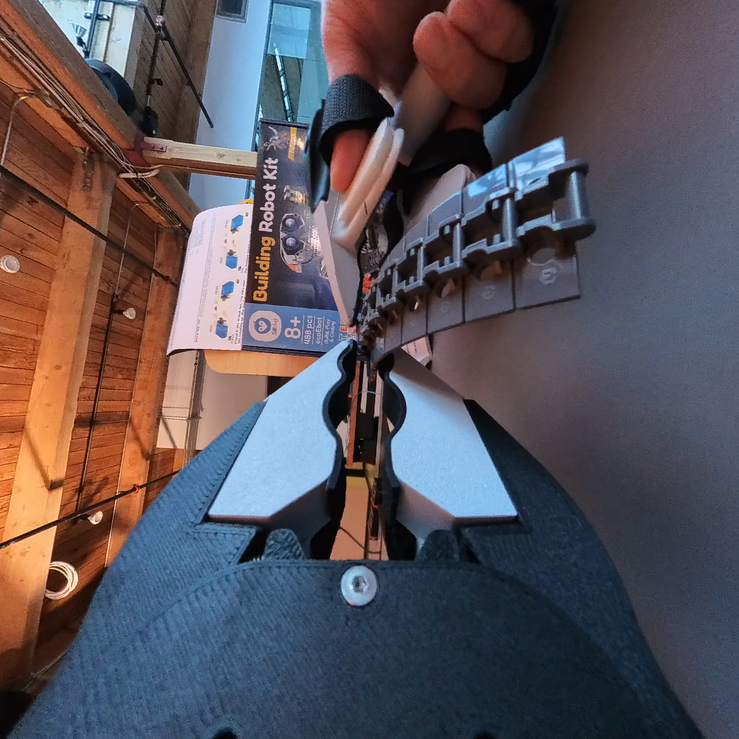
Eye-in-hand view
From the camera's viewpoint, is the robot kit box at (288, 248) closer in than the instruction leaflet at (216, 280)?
Yes.
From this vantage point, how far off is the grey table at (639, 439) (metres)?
0.078 m.
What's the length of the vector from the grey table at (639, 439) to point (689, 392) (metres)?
0.016 m.
